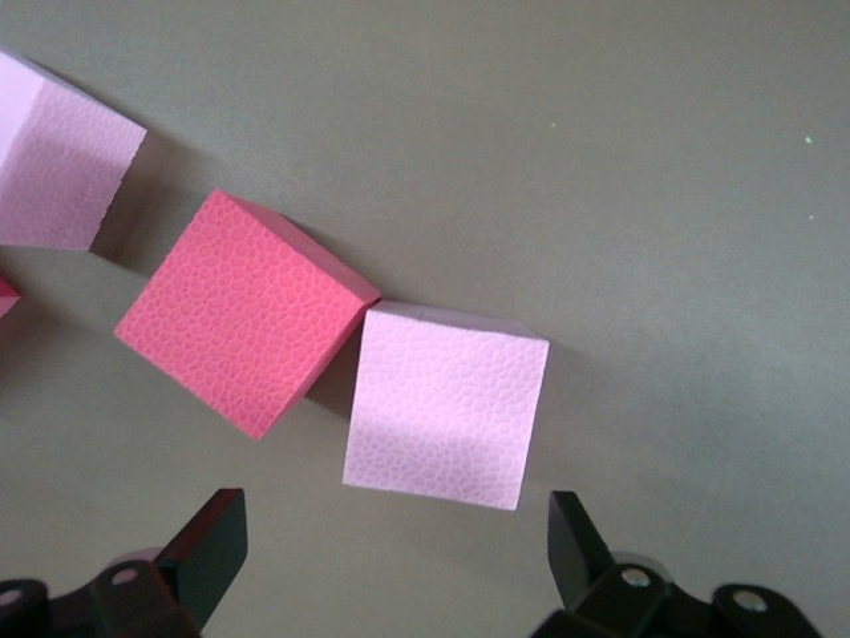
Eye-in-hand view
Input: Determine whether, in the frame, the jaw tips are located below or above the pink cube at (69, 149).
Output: The jaw tips appear below the pink cube at (69, 149) in the frame.
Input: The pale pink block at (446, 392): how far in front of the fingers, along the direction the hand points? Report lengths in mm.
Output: Looks like 9 mm.
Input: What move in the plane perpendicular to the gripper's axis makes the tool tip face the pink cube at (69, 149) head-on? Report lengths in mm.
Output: The move is 120 mm to the left and 123 mm up.
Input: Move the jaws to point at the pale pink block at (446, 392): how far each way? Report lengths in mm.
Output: Slide 16 mm to the right and 39 mm up.
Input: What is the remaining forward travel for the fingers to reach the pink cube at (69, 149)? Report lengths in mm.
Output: 31 mm more.
